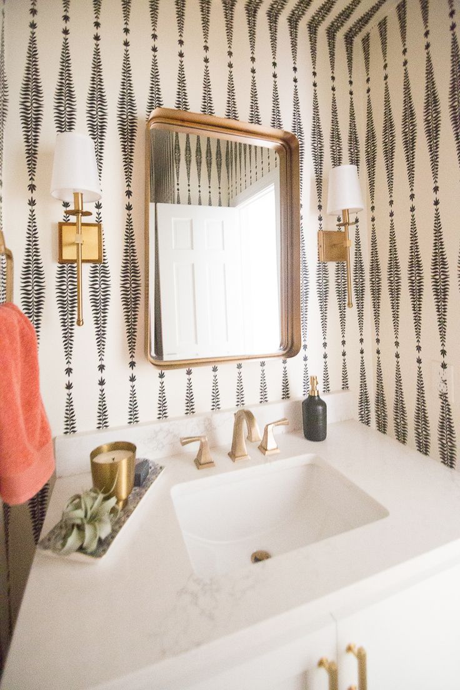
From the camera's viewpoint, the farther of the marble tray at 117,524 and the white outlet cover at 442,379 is the white outlet cover.
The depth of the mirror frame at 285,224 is 118.1cm.
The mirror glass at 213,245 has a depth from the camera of 109.2cm.
